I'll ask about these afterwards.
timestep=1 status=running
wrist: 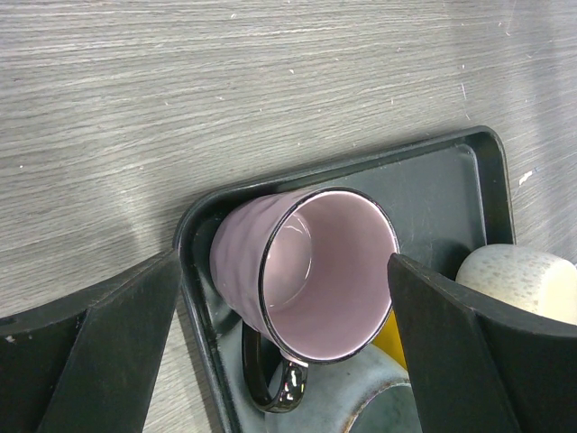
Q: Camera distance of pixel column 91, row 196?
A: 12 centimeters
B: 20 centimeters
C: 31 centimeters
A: B
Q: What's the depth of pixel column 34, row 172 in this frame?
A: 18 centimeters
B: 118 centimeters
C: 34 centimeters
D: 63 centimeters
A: A
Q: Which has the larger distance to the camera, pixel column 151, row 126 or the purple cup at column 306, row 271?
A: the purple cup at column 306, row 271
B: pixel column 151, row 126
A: A
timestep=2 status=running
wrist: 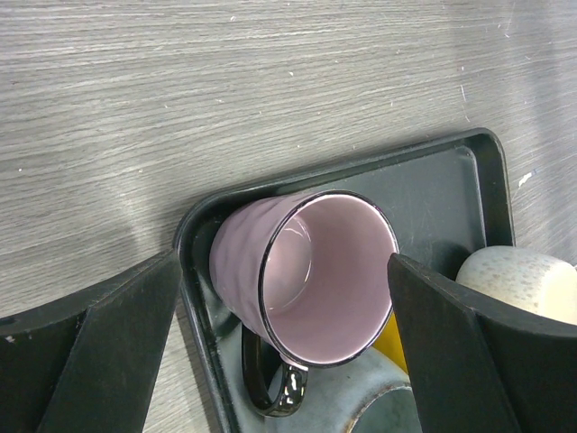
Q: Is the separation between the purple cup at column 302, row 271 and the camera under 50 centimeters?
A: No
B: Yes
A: B
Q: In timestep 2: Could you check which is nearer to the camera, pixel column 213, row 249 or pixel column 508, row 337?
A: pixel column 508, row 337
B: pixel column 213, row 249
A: A
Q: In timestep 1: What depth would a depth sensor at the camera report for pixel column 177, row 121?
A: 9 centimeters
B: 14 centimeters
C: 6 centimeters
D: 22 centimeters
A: D
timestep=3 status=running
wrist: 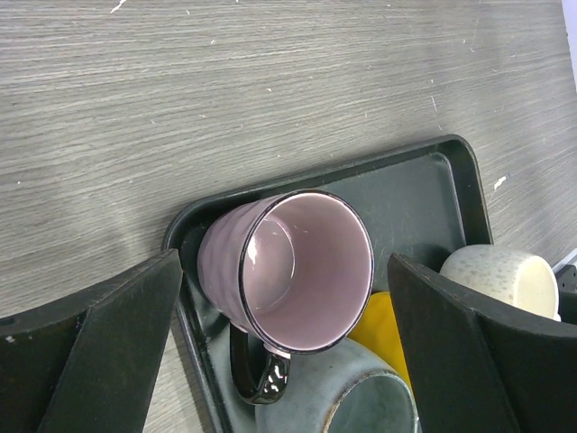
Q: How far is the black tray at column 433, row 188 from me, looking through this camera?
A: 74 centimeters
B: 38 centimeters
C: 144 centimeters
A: B
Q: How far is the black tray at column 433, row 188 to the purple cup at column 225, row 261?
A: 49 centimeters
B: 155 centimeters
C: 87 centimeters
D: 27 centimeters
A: D
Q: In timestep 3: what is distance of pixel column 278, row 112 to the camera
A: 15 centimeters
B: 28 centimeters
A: B
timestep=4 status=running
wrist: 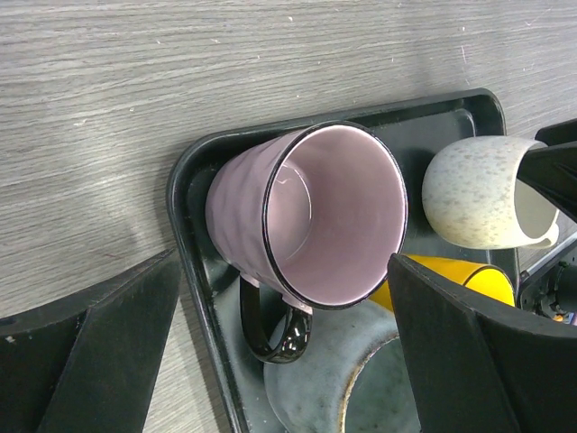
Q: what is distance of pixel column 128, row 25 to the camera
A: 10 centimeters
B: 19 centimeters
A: B
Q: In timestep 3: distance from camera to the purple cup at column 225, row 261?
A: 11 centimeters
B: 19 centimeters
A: B
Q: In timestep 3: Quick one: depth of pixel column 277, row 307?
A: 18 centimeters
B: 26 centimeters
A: B
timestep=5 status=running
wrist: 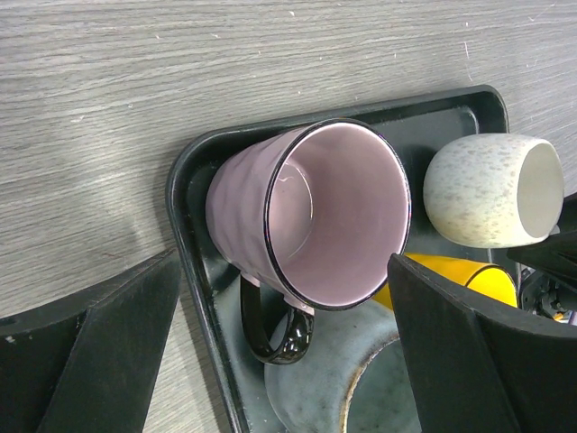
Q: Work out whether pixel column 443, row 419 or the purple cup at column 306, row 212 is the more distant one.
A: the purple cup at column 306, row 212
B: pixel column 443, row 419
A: A
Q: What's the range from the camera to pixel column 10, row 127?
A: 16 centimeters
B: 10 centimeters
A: A
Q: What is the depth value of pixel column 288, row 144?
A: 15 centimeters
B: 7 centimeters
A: A
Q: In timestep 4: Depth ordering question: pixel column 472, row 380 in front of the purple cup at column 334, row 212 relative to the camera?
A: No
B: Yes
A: B
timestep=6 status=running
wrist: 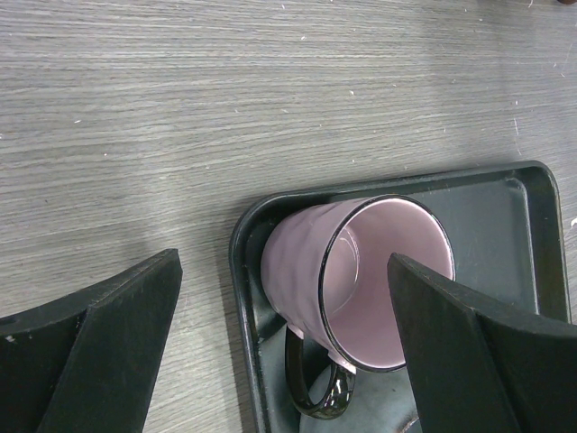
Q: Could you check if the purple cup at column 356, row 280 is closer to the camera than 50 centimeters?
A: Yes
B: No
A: A
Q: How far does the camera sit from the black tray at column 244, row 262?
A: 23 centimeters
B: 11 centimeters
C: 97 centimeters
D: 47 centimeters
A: A
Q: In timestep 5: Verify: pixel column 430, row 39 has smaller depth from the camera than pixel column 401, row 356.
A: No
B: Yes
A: A
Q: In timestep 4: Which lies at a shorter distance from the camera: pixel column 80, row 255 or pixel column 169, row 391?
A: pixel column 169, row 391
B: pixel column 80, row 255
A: B
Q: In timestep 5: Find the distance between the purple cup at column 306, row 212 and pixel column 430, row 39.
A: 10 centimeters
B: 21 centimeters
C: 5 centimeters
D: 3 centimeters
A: B
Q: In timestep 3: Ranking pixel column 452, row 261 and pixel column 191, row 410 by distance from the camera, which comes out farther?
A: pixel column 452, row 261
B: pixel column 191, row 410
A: A
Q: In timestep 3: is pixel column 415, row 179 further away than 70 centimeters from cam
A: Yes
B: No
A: B
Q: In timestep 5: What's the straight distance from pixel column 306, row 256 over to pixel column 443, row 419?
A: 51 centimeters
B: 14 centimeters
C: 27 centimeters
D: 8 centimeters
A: B
